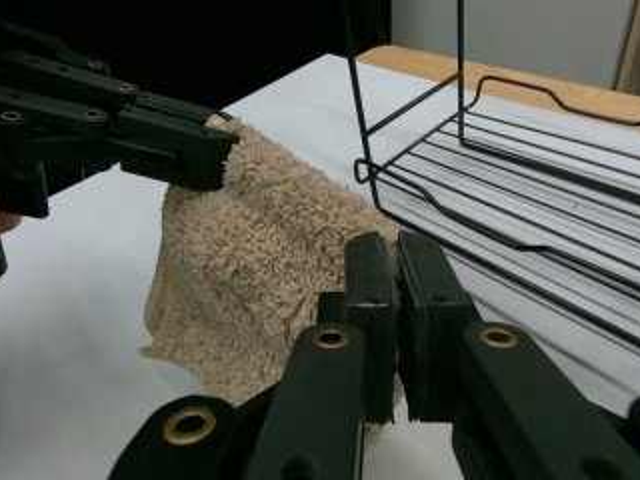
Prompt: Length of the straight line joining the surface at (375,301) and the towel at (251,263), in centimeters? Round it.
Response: I get 8 cm.

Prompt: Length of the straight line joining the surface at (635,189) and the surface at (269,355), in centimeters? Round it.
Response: I get 27 cm.

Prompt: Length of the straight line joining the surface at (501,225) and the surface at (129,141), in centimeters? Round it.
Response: I get 23 cm.

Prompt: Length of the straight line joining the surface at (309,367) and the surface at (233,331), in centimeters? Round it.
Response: I get 12 cm.

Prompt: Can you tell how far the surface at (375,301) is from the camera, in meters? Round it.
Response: 0.08 m or so.

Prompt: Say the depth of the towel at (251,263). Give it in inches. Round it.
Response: Around 6 in.

